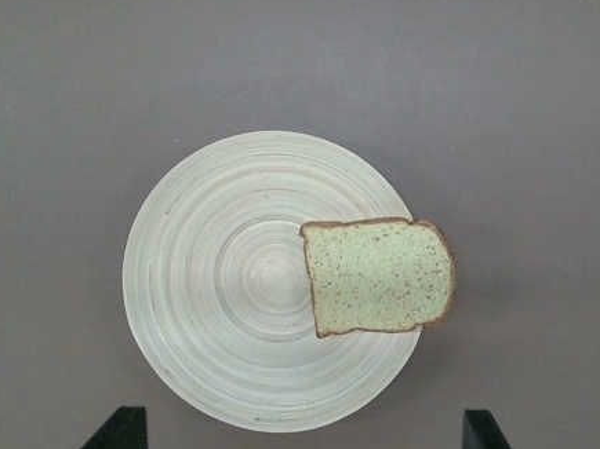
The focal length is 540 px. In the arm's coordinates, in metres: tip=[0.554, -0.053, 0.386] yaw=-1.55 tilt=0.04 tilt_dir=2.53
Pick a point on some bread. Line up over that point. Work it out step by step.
Bread: at (381, 273)
Where the gripper would land: (338, 241)
Error right in the picture ≈ 0.039 m
Error up in the picture ≈ -0.030 m
Picture right, in the arm's axes = (cos(yaw), sin(yaw)) = (cos(-1.55), sin(-1.55)) = (0.021, -1.000)
Picture up, in the arm's axes = (-sin(yaw), cos(yaw)) = (1.000, 0.021)
Move = error right × picture right + error up × picture up = 0.039 × (0.021, -1.000) + (-0.030) × (1.000, 0.021) = (-0.029, -0.040) m
New position = tip + move = (0.554, -0.053) + (-0.029, -0.040) = (0.525, -0.093) m
Length of the move = √((-0.029)² + (-0.040)²) = 0.049 m
Lined up before the move (within 0.02 m)? 0.049 ≥ 0.02, so no
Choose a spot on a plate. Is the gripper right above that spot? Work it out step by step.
Plate: at (215, 280)
Where the gripper would land: (338, 241)
Error right in the picture ≈ -0.129 m
Error up in the picture ≈ -0.045 m
Picture right, in the arm's axes = (cos(yaw), sin(yaw)) = (cos(-1.55), sin(-1.55)) = (0.021, -1.000)
Picture up, in the arm's axes = (-sin(yaw), cos(yaw)) = (1.000, 0.021)
Move = error right × picture right + error up × picture up = -0.129 × (0.021, -1.000) + (-0.045) × (1.000, 0.021) = (-0.048, 0.128) m
New position = tip + move = (0.554, -0.053) + (-0.048, 0.128) = (0.506, 0.075) m
Length of the move = √((-0.048)² + 0.128²) = 0.137 m
Lined up (within 0.02 m)? 0.137 ≥ 0.02, so no
